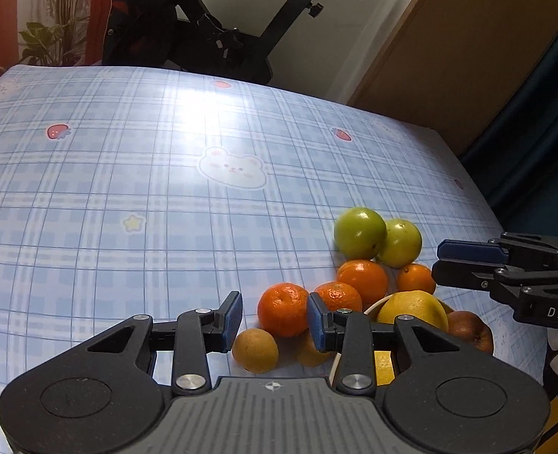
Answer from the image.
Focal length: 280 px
Prompt: Quick one: point (317, 141) or point (60, 290), which is farther out from the camera?
[A] point (60, 290)
[B] point (317, 141)
Response: [B] point (317, 141)

Prompt: Point (450, 305) — depth?
[A] 33 centimeters
[B] 47 centimeters
[C] 23 centimeters
Response: [C] 23 centimeters

Prompt: Which one is more in the foreground, point (117, 171) or point (273, 343)?
[A] point (117, 171)
[B] point (273, 343)
Response: [B] point (273, 343)

Prompt: What's the range from the camera to point (206, 94)?
[A] 28 centimeters
[B] 6 centimeters
[C] 10 centimeters
[D] 17 centimeters
Response: [A] 28 centimeters

Prompt: Estimate the distance from the camera to point (265, 231).
[A] 20 centimeters
[B] 33 centimeters
[C] 13 centimeters
Response: [A] 20 centimeters

Prompt: How far is point (60, 290) from point (117, 171)?
[A] 18 centimeters
[B] 10 centimeters
[C] 62 centimeters
[D] 34 centimeters
Response: [B] 10 centimeters

